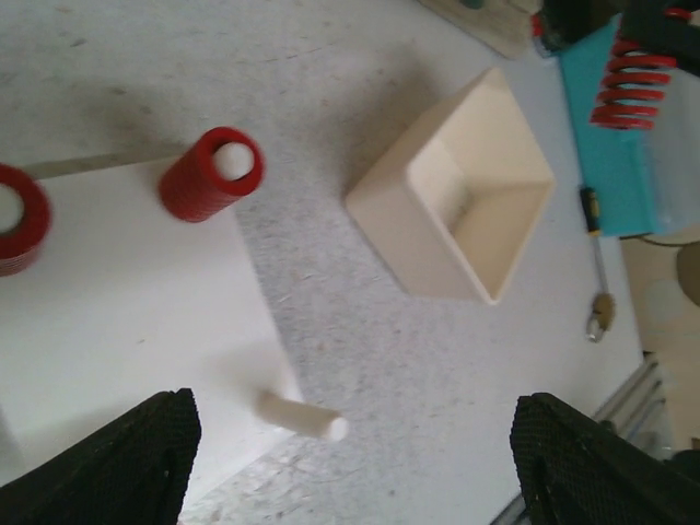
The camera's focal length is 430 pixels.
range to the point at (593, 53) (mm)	507
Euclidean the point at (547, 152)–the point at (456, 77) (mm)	170
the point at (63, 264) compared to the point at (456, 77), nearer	point at (63, 264)
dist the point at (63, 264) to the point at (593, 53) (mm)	584
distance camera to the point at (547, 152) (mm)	501
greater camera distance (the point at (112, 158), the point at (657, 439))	point at (657, 439)
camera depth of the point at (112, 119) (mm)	209
